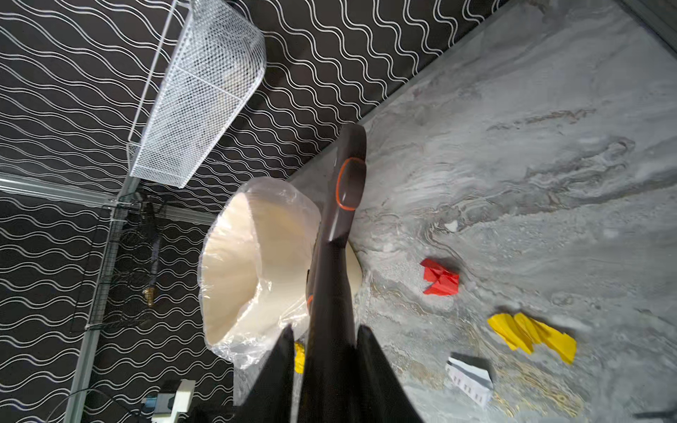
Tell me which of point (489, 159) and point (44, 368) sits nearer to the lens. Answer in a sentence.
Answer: It's point (489, 159).
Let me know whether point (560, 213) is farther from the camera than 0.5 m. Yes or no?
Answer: No.
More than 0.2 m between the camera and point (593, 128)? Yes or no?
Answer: Yes.
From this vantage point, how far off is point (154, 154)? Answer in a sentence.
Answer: The camera is 0.486 m from point (154, 154).
